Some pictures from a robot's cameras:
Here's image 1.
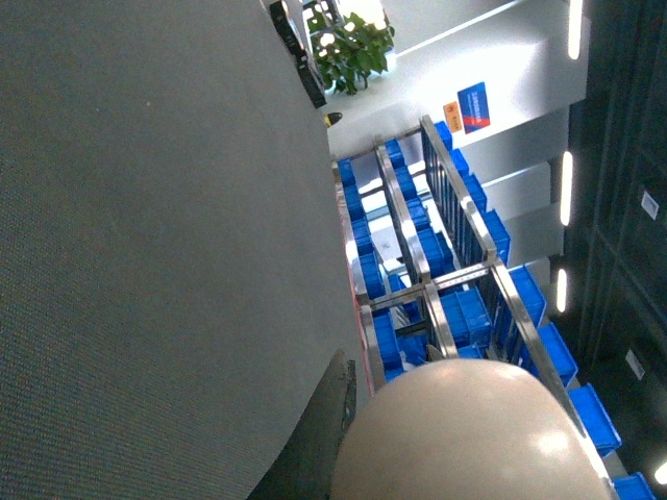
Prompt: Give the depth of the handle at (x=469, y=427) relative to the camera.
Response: Close to 2.8 inches.

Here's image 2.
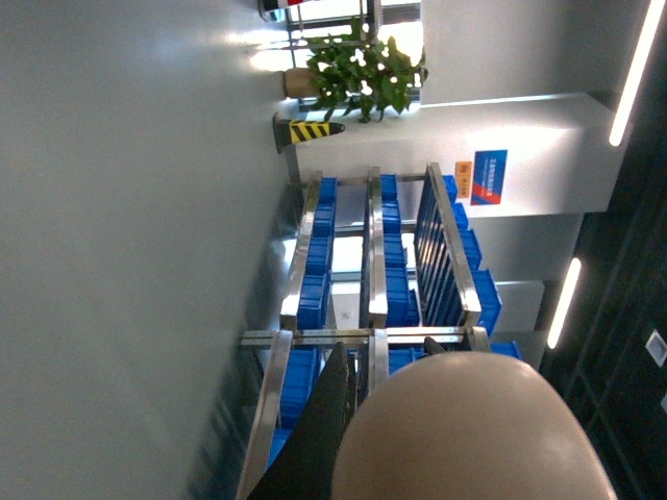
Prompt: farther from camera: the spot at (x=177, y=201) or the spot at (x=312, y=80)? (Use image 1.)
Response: My answer is the spot at (x=312, y=80).

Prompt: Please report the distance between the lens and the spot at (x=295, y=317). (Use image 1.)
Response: Somewhere near 21.7 inches.

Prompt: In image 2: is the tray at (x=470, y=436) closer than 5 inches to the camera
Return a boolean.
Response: true

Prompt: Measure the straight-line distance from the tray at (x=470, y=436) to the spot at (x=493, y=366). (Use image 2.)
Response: Close to 0.7 inches.

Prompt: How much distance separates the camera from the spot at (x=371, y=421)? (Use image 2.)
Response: Around 3.5 inches.

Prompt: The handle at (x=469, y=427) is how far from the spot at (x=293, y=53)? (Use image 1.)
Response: approx 55.5 inches

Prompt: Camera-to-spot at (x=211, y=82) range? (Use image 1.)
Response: The depth is 22.2 inches.

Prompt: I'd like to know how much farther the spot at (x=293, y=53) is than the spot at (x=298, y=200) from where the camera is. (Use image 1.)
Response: by 20.6 inches

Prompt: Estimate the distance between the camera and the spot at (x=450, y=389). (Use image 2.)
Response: 3.4 inches.

